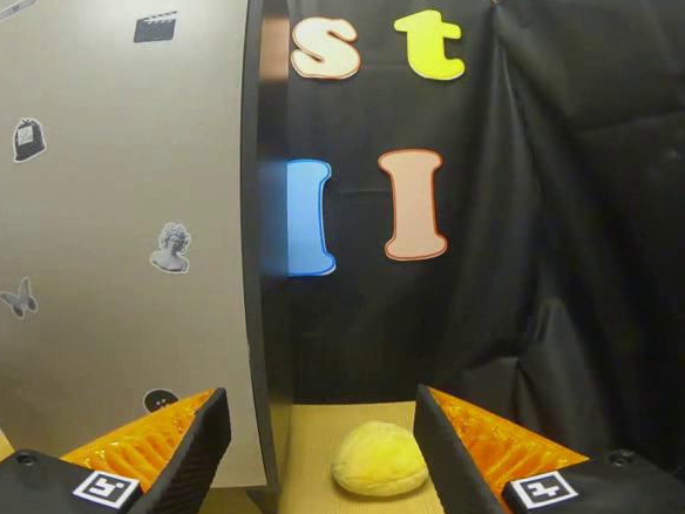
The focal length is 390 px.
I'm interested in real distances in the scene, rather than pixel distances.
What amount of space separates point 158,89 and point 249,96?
90 millimetres

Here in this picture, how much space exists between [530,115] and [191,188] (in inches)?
34.13

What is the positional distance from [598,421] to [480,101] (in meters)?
0.973

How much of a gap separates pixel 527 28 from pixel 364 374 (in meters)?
1.130

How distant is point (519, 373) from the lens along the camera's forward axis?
2.939 ft

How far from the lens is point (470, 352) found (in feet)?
3.111

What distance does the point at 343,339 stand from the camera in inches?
35.88

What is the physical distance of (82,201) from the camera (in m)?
0.285

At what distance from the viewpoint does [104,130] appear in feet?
0.914

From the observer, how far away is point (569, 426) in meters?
0.701

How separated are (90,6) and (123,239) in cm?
30.0

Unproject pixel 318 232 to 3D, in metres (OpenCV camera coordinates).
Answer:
(-0.054, -0.062, 0.839)

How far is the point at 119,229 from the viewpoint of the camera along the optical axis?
11.79 inches

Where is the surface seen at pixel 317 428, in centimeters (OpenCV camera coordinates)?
(-4.8, 41.4, 70.9)

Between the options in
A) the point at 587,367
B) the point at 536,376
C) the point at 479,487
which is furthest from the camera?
the point at 536,376

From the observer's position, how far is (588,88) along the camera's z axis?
558 mm

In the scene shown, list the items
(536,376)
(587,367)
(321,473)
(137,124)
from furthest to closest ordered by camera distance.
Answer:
(536,376) → (587,367) → (321,473) → (137,124)

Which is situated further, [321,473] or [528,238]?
[528,238]

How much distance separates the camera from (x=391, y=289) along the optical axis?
3.010 feet

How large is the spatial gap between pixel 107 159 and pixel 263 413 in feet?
1.092

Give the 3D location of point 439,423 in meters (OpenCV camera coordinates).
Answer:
(0.034, 0.066, 0.116)

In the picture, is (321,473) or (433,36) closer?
(321,473)

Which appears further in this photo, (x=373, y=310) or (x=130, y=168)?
(x=373, y=310)
